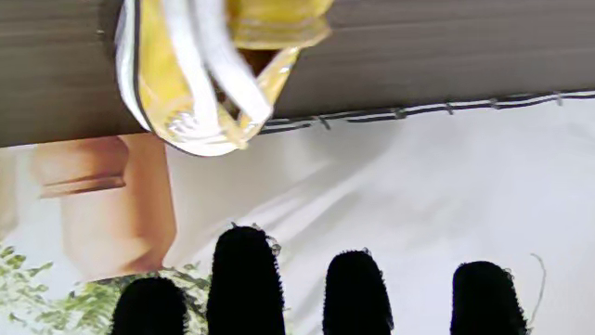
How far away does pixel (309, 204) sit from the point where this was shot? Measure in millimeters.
455 mm.
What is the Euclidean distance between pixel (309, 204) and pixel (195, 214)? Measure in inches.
3.9 in.
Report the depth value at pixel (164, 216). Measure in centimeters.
42.1 cm.
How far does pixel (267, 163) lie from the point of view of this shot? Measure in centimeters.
46.1 cm.
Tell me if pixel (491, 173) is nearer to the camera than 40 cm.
No.
